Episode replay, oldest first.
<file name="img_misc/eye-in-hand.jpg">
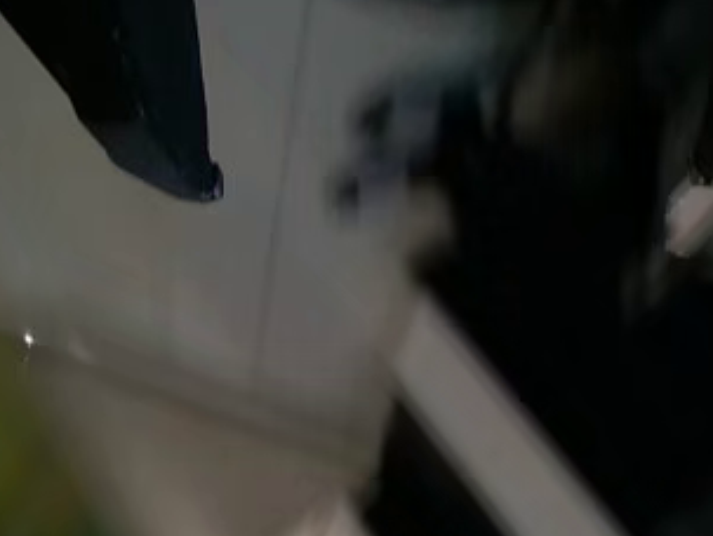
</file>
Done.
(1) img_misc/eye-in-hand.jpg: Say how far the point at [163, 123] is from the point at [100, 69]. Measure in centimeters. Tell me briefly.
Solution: Around 1.0 centimetres, point to point.
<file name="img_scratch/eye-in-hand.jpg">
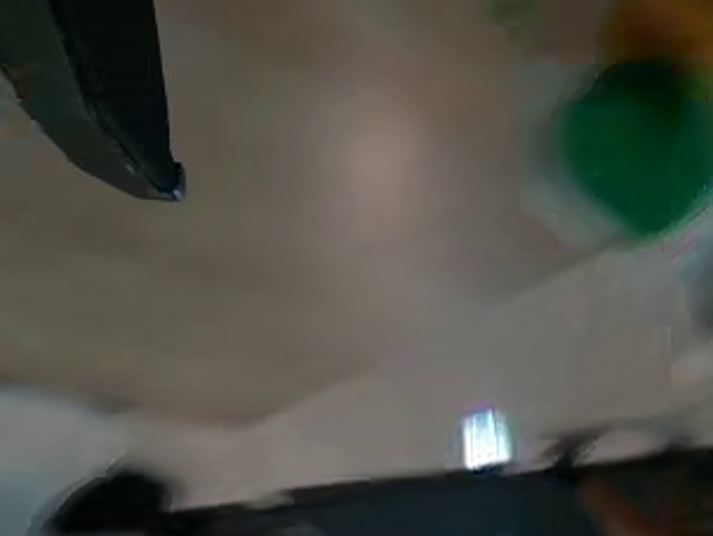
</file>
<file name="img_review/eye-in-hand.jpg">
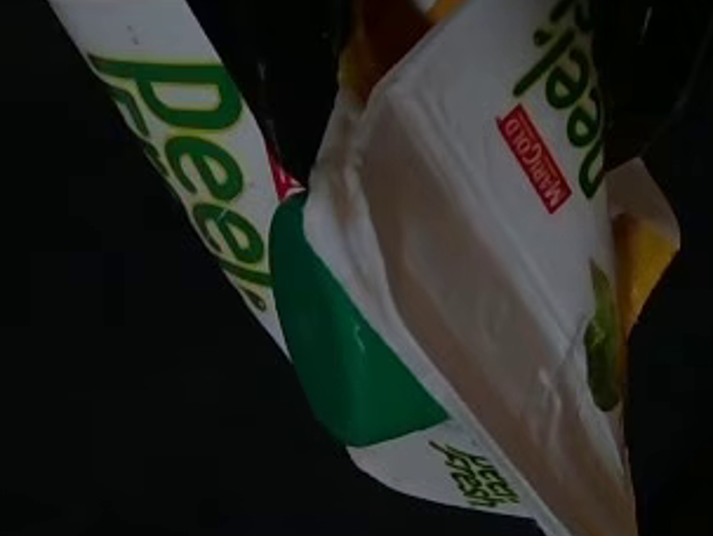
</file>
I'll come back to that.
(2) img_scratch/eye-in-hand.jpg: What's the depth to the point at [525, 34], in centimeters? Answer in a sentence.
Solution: The point at [525, 34] sits about 43.4 centimetres away.
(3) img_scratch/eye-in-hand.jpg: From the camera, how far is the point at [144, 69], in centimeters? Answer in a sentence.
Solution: Its depth is about 9.5 centimetres.
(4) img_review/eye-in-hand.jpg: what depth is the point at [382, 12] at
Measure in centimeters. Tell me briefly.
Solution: Looks like 9.0 centimetres.
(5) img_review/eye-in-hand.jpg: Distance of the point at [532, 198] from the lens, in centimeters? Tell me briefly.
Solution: 10.3 centimetres from the camera.
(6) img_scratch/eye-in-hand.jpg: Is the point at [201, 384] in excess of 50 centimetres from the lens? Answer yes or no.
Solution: Yes.
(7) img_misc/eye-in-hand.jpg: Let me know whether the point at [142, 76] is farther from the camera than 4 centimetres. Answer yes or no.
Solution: Yes.
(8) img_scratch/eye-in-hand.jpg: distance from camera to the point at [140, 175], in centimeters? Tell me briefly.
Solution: Somewhere near 9.9 centimetres.
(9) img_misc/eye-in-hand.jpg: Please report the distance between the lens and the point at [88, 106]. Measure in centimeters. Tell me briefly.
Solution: Around 9.0 centimetres.
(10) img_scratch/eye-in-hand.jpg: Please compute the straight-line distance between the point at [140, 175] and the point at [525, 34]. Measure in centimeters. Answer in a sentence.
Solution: That's roughly 36.3 centimetres.
